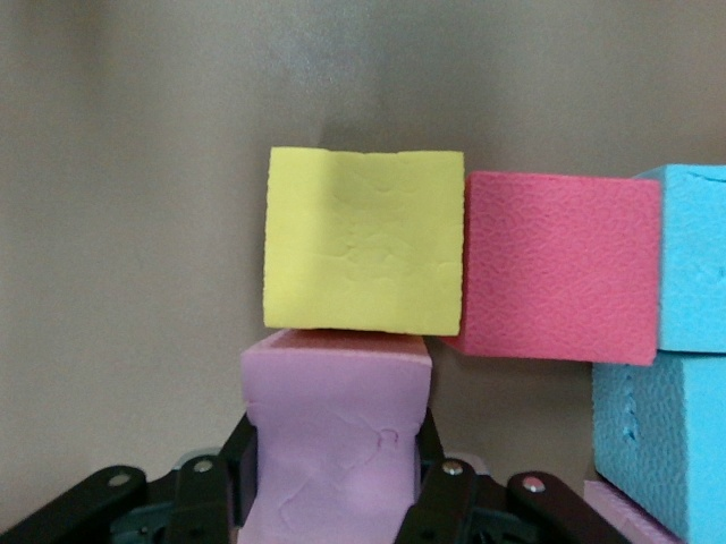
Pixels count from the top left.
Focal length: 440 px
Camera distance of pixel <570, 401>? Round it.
roughly 20 centimeters

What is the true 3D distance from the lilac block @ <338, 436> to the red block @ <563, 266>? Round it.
roughly 9 centimeters

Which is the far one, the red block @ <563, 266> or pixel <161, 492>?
the red block @ <563, 266>

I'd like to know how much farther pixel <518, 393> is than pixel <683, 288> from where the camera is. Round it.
roughly 6 centimeters

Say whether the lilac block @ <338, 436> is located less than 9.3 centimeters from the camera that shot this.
nope

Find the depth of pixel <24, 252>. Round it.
roughly 20 centimeters

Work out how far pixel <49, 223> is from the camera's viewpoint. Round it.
roughly 20 centimeters

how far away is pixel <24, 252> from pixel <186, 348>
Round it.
roughly 9 centimeters

